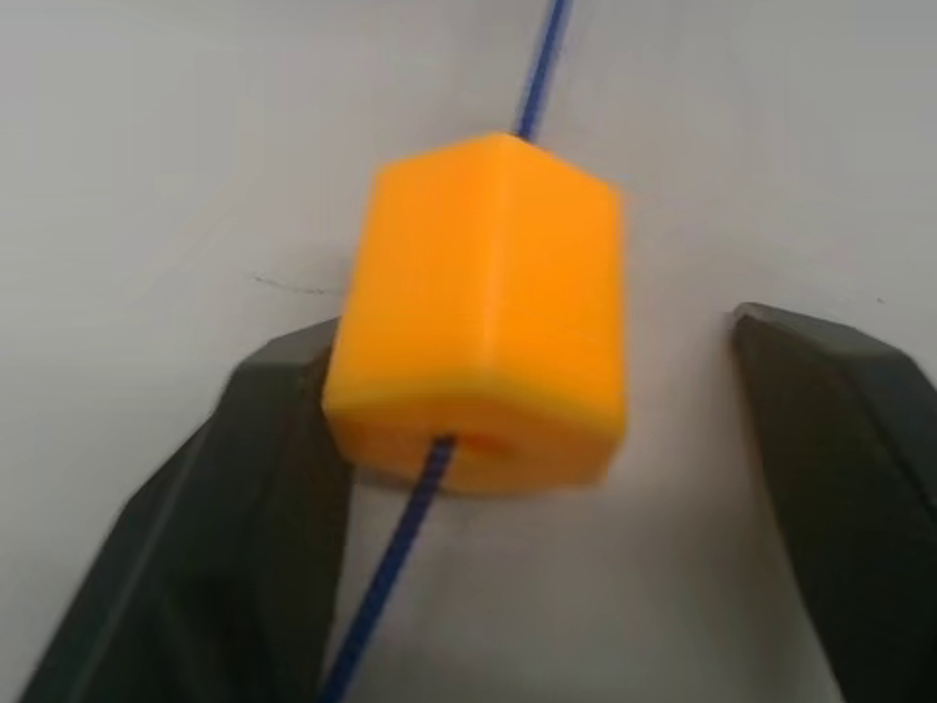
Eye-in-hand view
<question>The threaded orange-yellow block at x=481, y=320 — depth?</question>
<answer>7 centimetres.</answer>
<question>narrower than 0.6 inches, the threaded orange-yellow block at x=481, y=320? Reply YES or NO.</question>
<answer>NO.</answer>
